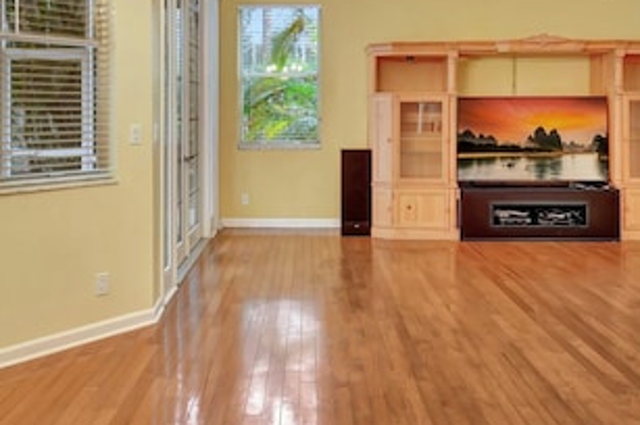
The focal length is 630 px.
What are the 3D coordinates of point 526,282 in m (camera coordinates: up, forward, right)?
(-0.52, 5.04, 1.60)

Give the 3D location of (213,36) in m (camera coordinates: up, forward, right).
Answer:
(1.92, 6.63, -1.15)

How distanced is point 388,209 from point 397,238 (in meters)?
0.32

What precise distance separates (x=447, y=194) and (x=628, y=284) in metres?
2.11

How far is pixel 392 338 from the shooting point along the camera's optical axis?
3720mm

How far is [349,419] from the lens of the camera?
2729 mm

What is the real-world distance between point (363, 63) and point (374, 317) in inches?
145

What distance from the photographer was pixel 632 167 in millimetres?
6738

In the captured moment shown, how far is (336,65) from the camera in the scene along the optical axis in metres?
6.93

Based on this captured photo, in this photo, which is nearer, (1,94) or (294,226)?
(1,94)

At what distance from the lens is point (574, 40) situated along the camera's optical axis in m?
6.67

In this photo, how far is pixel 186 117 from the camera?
5.47 metres

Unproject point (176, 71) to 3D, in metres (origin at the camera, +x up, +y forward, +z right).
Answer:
(1.08, 4.70, -1.10)

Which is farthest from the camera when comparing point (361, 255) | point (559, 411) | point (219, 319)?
point (361, 255)

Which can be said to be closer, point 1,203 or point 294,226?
point 1,203

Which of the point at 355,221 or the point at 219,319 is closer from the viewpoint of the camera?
the point at 219,319

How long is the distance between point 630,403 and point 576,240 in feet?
13.0

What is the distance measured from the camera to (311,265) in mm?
5507

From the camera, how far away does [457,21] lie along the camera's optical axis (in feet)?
22.7

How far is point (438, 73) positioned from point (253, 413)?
506cm

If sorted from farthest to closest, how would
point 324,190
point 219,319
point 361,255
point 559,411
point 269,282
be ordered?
point 324,190
point 361,255
point 269,282
point 219,319
point 559,411

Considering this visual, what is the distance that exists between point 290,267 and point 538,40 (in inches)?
142

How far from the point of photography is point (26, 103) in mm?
3212
